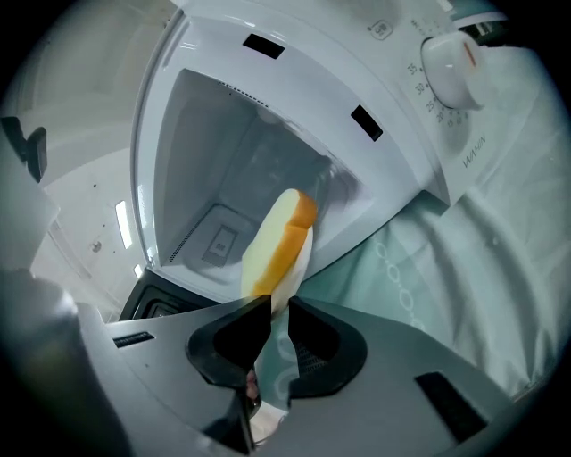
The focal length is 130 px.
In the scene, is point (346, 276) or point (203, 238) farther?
point (203, 238)

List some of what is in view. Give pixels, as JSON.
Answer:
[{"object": "food", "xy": [273, 235]}]

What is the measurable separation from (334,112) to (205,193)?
32.8cm

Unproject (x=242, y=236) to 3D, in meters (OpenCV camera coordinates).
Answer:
(-0.122, 0.026, 0.383)

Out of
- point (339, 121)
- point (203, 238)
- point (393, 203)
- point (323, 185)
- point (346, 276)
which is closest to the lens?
point (339, 121)

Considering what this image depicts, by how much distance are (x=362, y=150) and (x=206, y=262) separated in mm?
322

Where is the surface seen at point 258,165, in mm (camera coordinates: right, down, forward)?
(-63, -154, 310)

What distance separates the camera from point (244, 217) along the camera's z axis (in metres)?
0.407

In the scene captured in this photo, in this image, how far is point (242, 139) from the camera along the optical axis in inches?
10.48

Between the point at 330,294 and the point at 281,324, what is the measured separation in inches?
4.16

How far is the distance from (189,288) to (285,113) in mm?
283

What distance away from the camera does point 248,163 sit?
0.308 m

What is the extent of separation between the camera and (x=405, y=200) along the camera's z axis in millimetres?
92

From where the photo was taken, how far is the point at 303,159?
289 millimetres

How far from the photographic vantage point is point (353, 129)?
0.067 m

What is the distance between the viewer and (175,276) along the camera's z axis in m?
0.195

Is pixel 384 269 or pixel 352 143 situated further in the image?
pixel 384 269

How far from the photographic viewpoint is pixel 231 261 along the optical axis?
12.33 inches
